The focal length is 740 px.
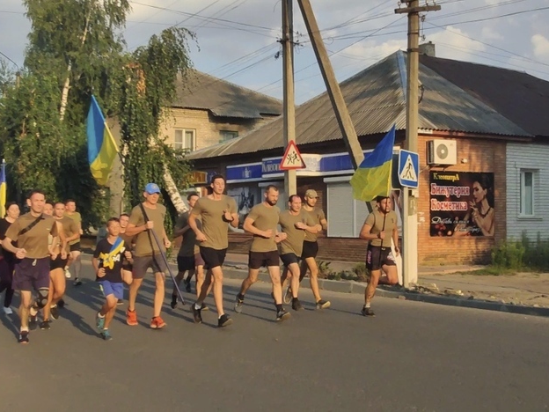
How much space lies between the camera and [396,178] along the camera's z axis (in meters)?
14.1

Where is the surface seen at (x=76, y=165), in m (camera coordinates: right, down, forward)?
(-8.14, -1.65, 30.60)

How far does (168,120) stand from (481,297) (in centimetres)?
2239

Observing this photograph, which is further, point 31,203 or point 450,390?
point 31,203

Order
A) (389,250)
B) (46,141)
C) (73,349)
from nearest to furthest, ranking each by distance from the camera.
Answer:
(73,349)
(389,250)
(46,141)

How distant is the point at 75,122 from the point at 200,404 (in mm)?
27425

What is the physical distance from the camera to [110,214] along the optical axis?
33.6 meters

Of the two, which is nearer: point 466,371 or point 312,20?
point 466,371

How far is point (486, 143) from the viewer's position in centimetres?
2124

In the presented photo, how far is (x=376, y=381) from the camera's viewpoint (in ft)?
21.9

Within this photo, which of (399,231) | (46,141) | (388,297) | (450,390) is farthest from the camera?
(46,141)

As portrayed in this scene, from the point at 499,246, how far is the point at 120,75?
13717 mm

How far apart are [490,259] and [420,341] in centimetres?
1313

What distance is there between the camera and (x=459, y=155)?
68.0 feet

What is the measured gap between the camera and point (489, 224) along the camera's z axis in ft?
70.3

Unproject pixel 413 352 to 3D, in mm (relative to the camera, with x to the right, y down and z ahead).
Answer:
(1479, 1564, 7973)

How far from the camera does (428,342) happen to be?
8.56 meters

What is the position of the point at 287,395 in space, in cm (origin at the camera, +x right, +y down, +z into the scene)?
(11, 159, 624)

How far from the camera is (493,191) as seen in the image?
70.2ft

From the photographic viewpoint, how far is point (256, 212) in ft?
33.3

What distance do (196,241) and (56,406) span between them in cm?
485

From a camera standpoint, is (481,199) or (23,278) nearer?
(23,278)

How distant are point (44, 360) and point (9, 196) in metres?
31.1
